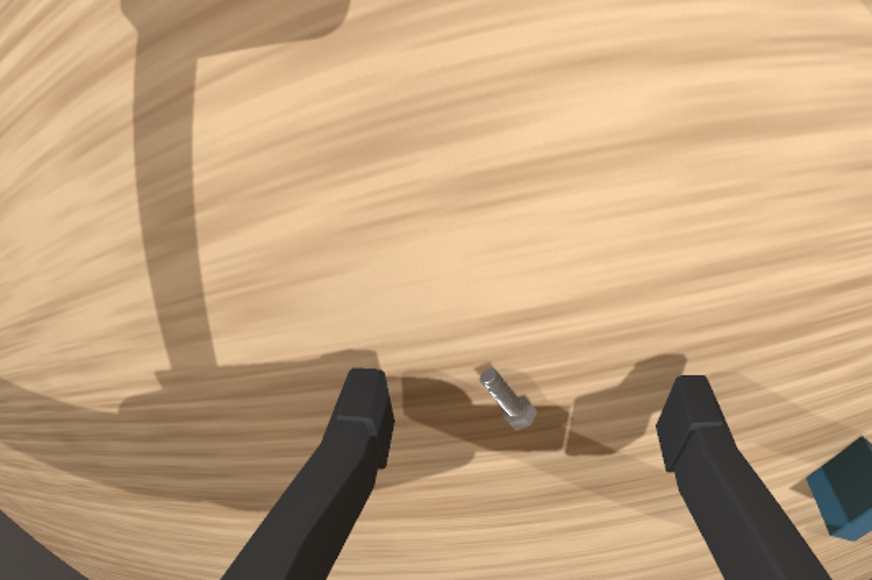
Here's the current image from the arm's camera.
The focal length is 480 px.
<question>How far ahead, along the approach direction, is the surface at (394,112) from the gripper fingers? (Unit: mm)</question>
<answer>12 millimetres along the approach axis.</answer>
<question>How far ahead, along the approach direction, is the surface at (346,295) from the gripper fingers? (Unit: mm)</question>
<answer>9 millimetres along the approach axis.</answer>
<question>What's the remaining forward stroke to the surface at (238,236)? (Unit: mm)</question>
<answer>Looks like 10 millimetres.</answer>
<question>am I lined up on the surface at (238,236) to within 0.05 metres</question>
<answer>nope</answer>
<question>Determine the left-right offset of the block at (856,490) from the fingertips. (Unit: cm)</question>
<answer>It comes to 15.9 centimetres to the right.</answer>
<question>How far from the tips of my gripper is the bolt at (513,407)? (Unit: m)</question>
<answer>It's 0.007 metres.</answer>
